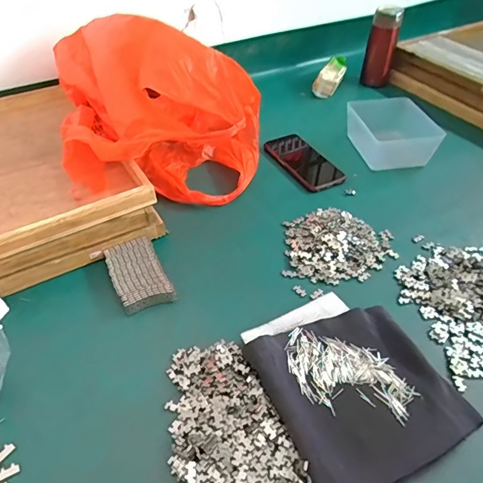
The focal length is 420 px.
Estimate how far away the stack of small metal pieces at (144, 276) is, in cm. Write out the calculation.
Endpoints: (125, 242), (152, 306)
True span ≈ 9.2 cm
Span in the image = √((152 - 125)² + (306 - 242)²) = 69 px
Depth = focal length × true span / span in the image = 420 × 9.2 / 69 = 56.0 cm
